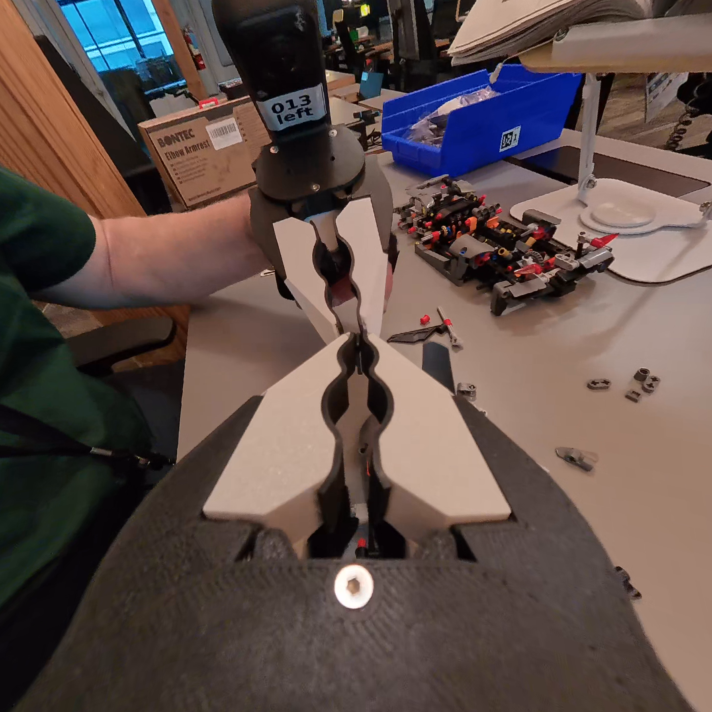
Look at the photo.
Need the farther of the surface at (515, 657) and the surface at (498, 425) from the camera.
The surface at (498, 425).

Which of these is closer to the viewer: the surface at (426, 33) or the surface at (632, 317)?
The surface at (632, 317).

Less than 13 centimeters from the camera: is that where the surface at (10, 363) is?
No.

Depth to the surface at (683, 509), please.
About 18.3 centimeters.

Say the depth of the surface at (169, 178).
About 65.8 centimeters.

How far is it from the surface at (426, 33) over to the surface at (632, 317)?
About 228.3 centimeters.

